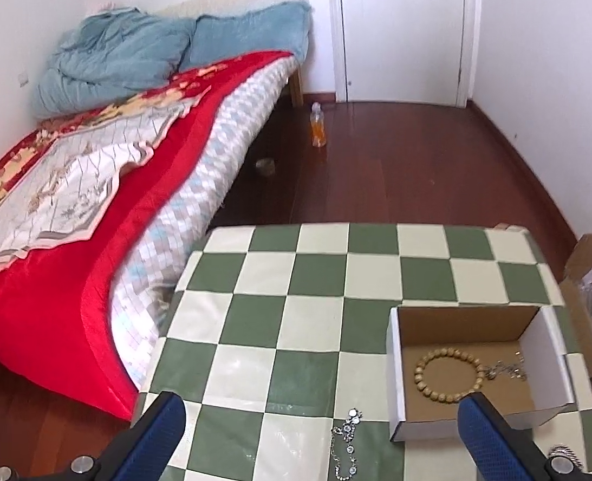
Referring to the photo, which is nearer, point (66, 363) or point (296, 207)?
point (66, 363)

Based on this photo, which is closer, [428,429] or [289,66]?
[428,429]

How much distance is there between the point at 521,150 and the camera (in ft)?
4.585

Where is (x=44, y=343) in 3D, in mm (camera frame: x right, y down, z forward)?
(-471, 163, 464)

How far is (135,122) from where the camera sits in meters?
1.032

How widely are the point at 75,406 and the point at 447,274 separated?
42.44 inches

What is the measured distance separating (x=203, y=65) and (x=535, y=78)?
5.736ft

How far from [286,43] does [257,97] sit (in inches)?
33.46

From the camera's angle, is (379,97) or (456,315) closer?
(456,315)

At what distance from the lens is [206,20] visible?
1.748 meters

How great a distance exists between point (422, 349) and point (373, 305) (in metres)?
0.087

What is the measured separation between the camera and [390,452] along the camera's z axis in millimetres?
272

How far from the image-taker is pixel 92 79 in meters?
1.472

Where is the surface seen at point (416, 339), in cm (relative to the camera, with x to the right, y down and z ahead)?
(13.8, 11.1, 35.0)

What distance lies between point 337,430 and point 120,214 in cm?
51.6

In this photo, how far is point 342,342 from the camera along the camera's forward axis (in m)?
0.376

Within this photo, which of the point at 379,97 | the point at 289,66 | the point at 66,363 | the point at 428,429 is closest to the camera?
the point at 428,429

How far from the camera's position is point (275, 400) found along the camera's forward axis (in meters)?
0.333

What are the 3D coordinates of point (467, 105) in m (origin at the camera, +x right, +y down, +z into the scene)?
(1.224, -1.055, 2.085)

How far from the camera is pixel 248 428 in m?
0.310

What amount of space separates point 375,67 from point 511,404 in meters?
2.267

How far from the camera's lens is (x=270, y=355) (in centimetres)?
37.7

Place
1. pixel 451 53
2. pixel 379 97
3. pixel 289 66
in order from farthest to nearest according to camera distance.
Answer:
pixel 379 97
pixel 451 53
pixel 289 66
